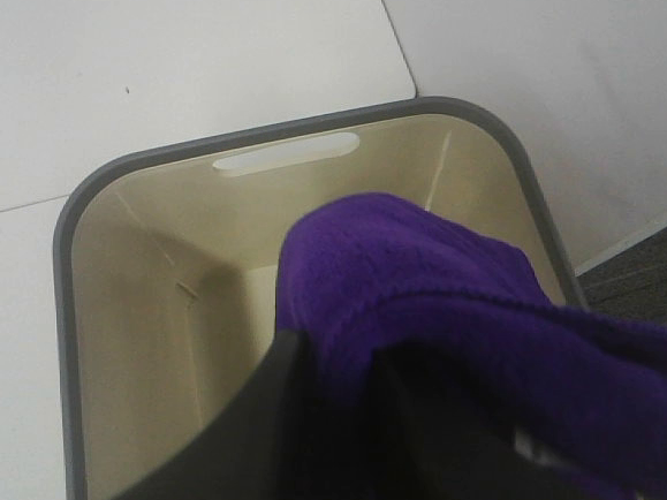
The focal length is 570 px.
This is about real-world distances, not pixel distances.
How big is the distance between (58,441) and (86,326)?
0.220 meters

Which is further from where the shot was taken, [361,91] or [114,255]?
[361,91]

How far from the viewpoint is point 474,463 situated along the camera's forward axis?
72 millimetres

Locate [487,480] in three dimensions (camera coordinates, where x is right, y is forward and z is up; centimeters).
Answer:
(1.8, 6.8, -2.6)

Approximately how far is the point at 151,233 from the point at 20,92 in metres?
0.284

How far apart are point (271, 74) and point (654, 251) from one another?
3.606 ft

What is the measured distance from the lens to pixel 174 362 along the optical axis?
0.428 m

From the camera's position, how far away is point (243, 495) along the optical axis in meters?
0.066

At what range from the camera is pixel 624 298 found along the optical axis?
1279 millimetres

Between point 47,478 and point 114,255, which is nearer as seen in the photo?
point 114,255

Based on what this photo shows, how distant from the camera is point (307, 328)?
0.109 m

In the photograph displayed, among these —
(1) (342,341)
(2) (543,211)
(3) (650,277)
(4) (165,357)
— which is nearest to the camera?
(1) (342,341)

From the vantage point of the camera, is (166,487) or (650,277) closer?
(166,487)

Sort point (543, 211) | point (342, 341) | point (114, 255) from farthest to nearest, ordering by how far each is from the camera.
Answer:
point (114, 255)
point (543, 211)
point (342, 341)

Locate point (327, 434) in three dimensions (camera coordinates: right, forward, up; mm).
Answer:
(-1, 105, -33)

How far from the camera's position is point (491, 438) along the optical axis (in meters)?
0.079

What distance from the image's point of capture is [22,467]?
0.461m

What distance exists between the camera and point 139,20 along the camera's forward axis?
574 millimetres

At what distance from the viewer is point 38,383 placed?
1.565 ft

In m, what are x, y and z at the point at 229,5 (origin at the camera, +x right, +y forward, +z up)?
(-0.106, 0.580, 0.250)

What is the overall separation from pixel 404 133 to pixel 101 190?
17.5 cm

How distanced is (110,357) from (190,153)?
12.0 cm

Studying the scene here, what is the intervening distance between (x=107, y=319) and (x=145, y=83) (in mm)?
311
